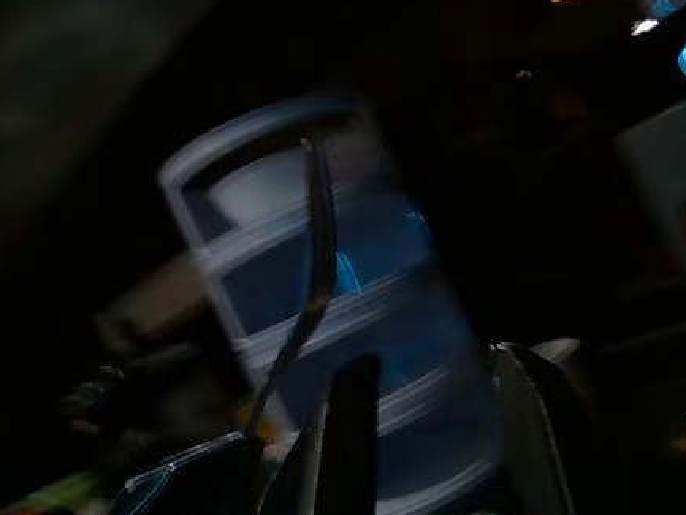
Question: Does the surface at (639, 5) sit beyond the 30 cm mark from the camera?
Answer: Yes.

Question: Depth reading at the surface at (547, 349)? Report lengths in cm. Just the number.
Answer: 63.6

Question: Tell me the distance from the viewpoint to the surface at (282, 514). Report lengths in cm. Just the number.
Answer: 7.1

